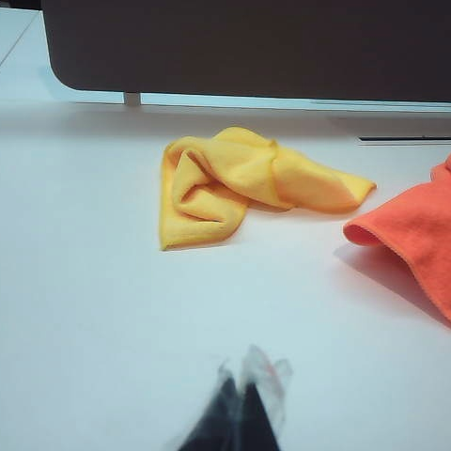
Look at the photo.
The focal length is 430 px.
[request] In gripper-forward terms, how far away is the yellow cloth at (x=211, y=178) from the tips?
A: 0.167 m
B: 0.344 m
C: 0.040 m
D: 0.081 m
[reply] B
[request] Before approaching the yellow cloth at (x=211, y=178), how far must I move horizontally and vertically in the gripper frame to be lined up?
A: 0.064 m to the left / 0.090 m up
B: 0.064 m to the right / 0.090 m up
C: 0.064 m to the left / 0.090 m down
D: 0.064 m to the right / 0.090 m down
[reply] C
